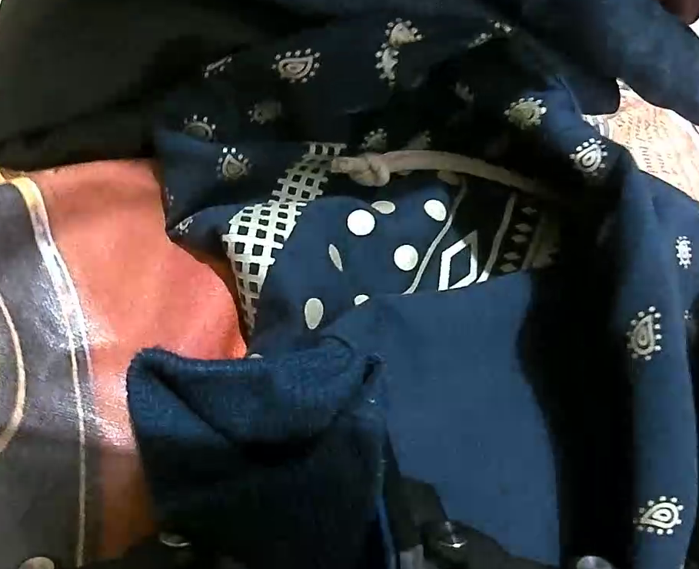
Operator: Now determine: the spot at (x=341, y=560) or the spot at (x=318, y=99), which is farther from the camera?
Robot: The spot at (x=318, y=99) is the farther one.
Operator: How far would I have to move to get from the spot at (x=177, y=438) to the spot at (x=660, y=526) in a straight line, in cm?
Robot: Straight line: 10.5 cm.
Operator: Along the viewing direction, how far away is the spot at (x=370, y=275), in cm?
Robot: 12.3 cm from the camera.
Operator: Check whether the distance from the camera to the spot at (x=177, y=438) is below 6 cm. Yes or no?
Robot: No
